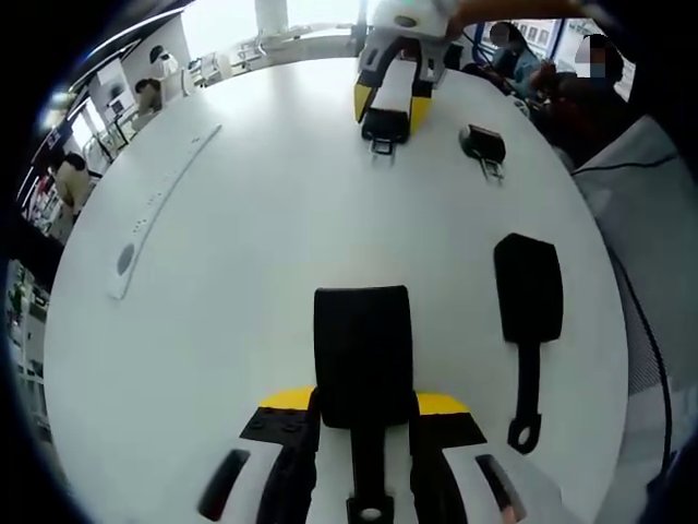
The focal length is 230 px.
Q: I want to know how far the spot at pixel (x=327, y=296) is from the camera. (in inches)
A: 4.3 in
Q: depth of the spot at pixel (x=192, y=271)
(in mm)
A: 146 mm
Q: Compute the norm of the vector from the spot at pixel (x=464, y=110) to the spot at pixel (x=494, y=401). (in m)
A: 0.380 m
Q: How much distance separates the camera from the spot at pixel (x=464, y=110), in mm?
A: 265 mm
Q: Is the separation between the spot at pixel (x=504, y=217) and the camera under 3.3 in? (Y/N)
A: N
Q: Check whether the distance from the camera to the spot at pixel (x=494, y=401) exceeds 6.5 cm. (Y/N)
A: Y
